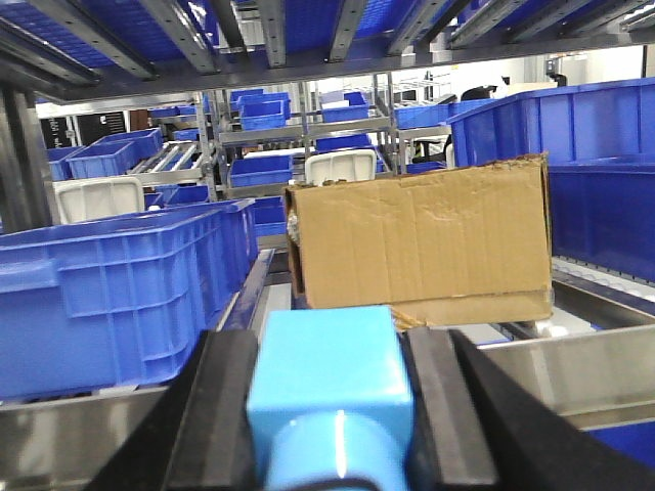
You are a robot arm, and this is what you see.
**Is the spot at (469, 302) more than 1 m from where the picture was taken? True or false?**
False

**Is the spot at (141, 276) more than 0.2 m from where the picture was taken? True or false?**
True

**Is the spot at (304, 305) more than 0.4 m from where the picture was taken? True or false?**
True

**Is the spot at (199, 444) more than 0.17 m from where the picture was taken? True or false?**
False

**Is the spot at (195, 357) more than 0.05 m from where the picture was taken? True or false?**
True

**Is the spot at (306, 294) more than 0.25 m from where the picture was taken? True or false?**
True

